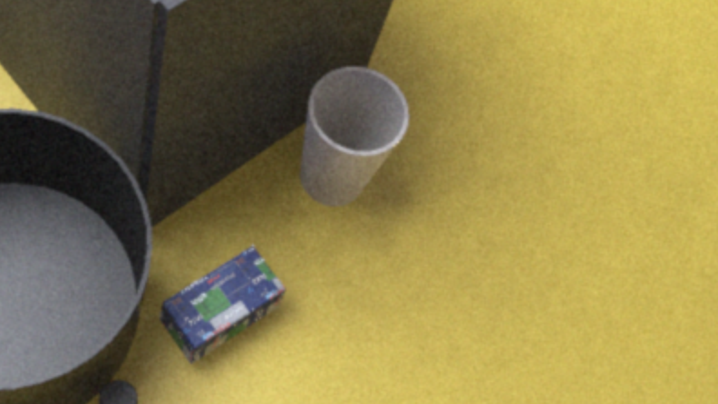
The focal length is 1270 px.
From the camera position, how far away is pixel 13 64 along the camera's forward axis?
38.26 inches

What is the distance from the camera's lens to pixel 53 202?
959 millimetres

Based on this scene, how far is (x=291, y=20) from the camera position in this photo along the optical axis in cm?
83.2

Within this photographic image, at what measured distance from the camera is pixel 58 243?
0.946 m

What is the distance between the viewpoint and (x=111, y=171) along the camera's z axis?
2.893 feet

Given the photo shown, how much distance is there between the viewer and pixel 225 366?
3.075ft

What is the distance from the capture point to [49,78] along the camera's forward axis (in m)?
0.918
